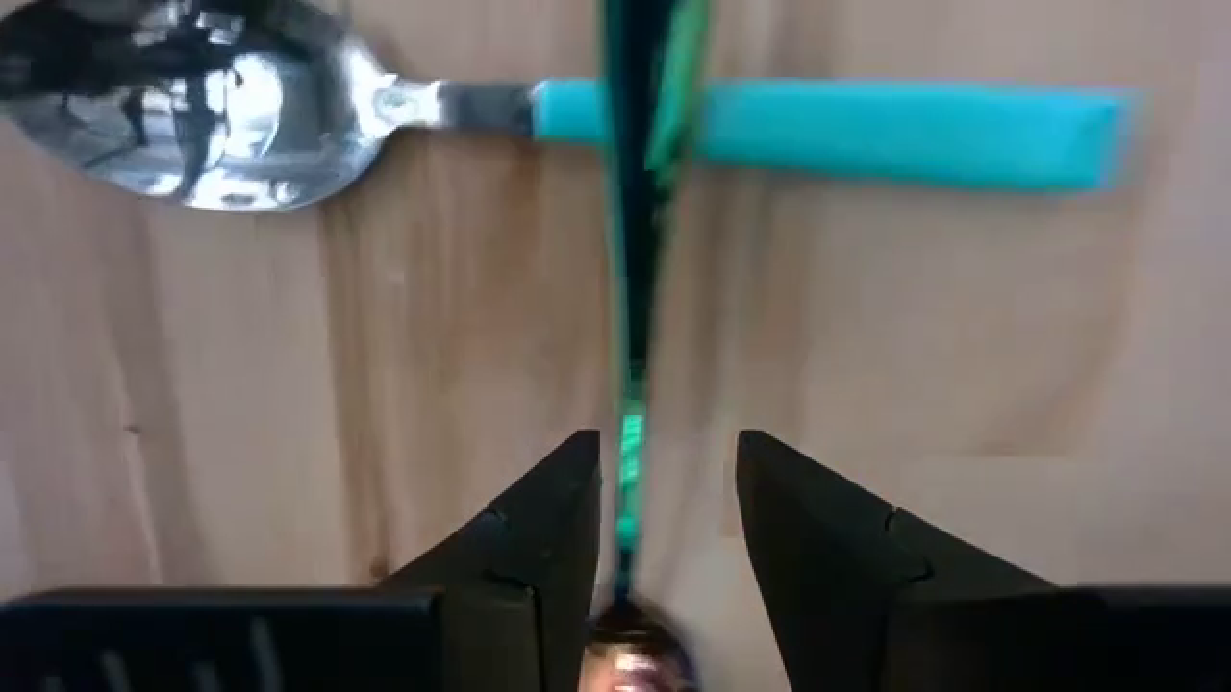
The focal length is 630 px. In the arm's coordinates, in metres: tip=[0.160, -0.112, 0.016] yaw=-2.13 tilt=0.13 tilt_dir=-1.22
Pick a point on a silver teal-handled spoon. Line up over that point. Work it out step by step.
Silver teal-handled spoon: at (193, 125)
Going straight down, the gripper lands at: (653, 400)
Gap right in the image: about -0.085 m
Gap up in the image: about 0.058 m
Image right, in the arm's axes = (cos(yaw), sin(yaw)) = (cos(-2.13), sin(-2.13)) = (-0.531, -0.848)
Image up, in the arm's axes = (-sin(yaw), cos(yaw)) = (0.848, -0.531)
Move = gap right * image right + gap up * image up = -0.085 * (-0.531, -0.848) + 0.058 * (0.848, -0.531) = (0.094, 0.041) m
Target = tip + move = (0.160, -0.112) + (0.094, 0.041) = (0.254, -0.071) m
Length of the move = sqrt(0.094^2 + 0.041^2) = 0.103 m
Lined up before moving (within 0.02 m)? 0.103 >= 0.02, so no
